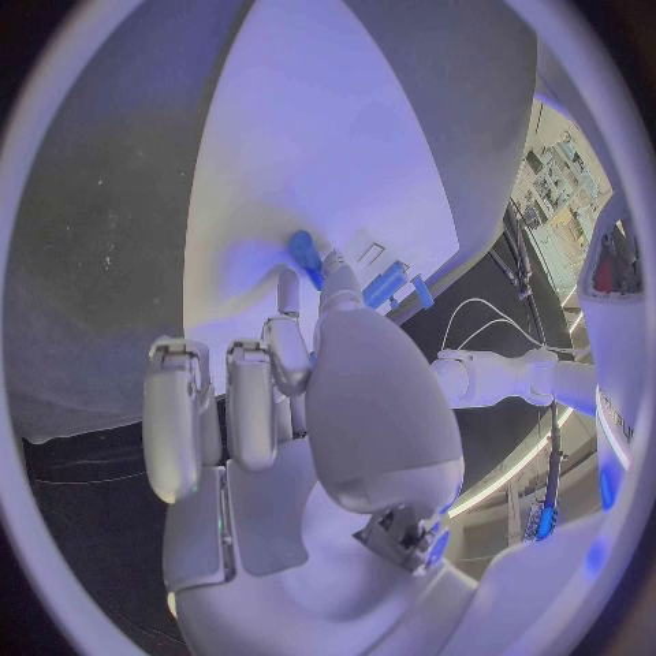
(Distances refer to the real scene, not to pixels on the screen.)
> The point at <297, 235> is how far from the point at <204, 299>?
2.8 inches.
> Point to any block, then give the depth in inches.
<383, 283>, 6.5 inches
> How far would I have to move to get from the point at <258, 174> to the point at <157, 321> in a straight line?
4.3 inches.
